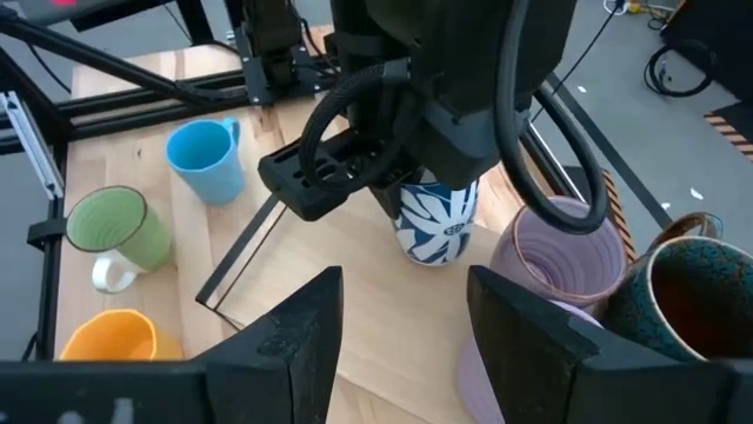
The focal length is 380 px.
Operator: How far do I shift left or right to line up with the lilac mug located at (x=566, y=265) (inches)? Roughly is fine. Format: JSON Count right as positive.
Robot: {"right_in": 6}
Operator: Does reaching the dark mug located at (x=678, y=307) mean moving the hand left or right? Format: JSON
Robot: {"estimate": "right"}
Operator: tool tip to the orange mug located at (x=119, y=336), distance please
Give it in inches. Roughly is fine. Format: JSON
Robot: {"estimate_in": 17}
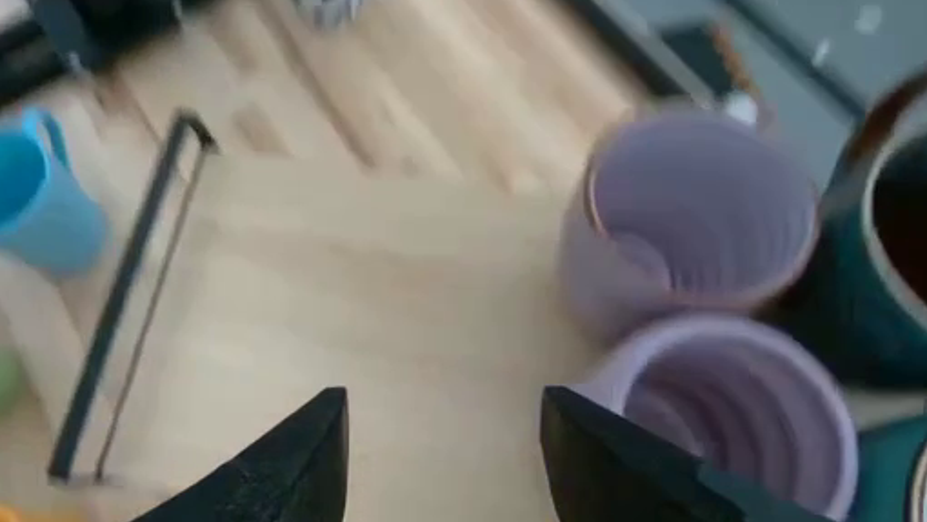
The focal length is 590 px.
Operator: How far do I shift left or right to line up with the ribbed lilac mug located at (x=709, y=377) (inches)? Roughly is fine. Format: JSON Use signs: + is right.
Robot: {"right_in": 4}
